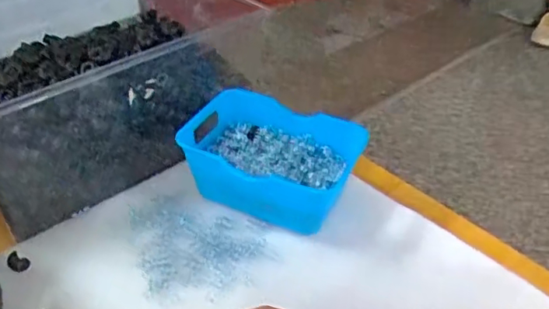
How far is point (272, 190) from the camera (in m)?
0.476
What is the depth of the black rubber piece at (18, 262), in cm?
44.1
